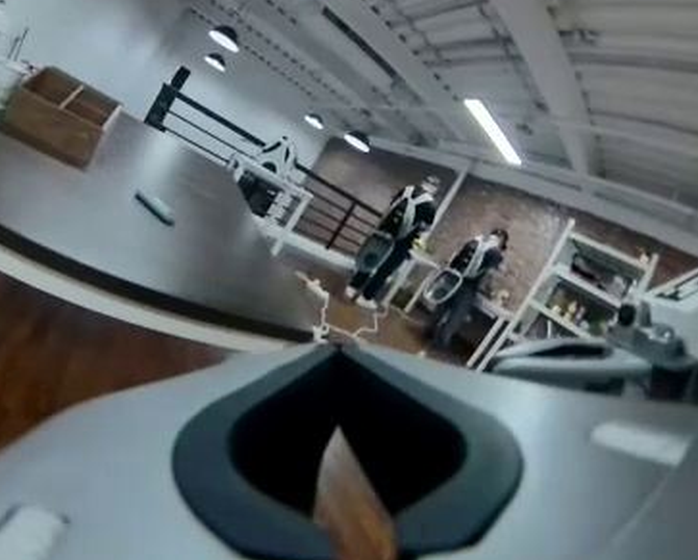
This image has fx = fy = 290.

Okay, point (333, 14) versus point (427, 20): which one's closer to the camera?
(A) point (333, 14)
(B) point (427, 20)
B
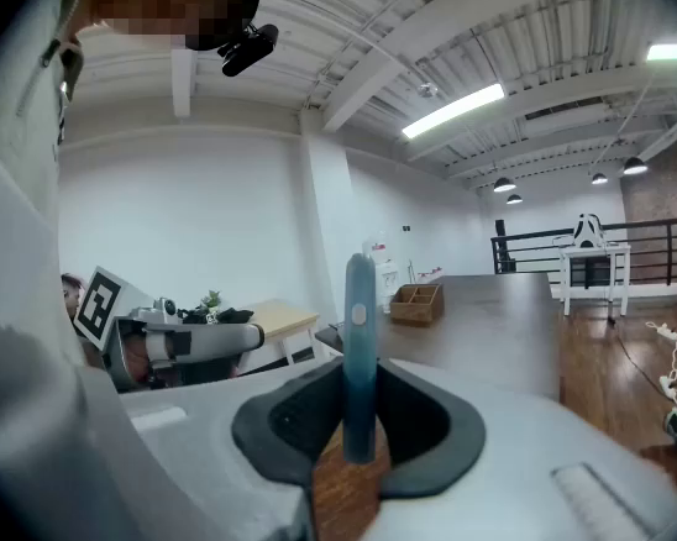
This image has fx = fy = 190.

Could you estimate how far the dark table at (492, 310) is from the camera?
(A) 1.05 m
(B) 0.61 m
B
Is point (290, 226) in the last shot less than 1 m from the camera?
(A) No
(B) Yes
A
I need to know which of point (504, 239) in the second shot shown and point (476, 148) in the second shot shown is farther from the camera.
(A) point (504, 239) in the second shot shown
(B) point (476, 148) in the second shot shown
B
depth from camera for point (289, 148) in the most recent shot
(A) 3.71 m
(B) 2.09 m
B
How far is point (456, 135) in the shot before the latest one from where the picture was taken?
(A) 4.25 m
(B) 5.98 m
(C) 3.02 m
A
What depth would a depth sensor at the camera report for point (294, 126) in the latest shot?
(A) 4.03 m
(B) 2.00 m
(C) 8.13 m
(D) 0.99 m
B
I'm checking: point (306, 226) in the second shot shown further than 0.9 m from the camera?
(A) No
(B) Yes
B
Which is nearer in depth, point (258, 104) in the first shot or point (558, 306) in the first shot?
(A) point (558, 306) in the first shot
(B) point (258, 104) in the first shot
A
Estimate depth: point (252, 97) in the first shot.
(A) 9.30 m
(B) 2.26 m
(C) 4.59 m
C
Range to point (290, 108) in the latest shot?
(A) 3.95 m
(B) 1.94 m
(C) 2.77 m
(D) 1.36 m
B
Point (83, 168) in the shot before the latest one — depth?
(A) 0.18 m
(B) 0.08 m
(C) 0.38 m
C
